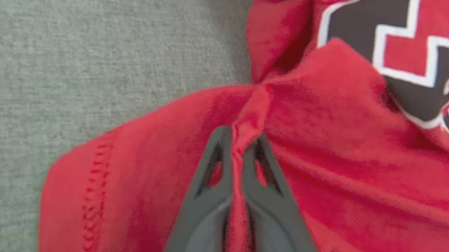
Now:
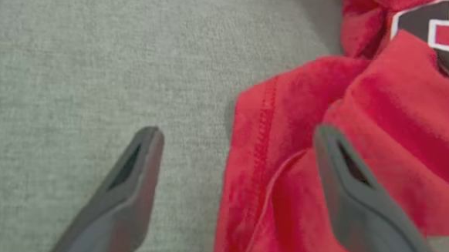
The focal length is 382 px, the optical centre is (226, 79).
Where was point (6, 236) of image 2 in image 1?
out of view
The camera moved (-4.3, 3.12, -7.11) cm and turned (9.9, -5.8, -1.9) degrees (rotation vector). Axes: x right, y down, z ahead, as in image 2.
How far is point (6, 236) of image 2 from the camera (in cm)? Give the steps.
Match in image 1: out of view, so can't triangulate
Depth ≈ 11.7 cm
